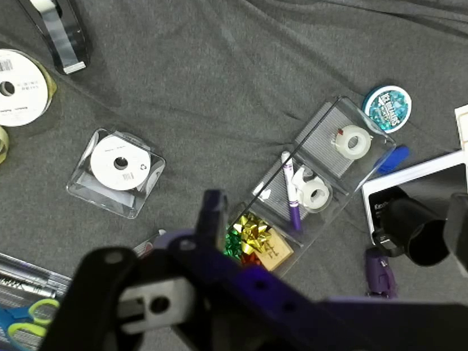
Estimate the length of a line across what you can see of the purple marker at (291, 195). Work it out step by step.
True size: about 13.5 cm
Edge pixels: (285, 151), (297, 230)
Size in the image = sqrt((297 - 285)^2 + (230 - 151)^2) = 80 px
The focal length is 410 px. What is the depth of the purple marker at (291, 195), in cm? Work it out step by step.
Distance from the camera = focal length * true size / size in the image = 410 * 13.5 / 80 = 69.2 cm
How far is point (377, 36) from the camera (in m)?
0.631
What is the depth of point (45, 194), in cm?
62.1
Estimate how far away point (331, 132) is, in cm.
66.6
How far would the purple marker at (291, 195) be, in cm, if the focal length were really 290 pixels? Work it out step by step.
Distance from the camera = focal length * true size / size in the image = 290 * 13.5 / 80 = 48.9 cm
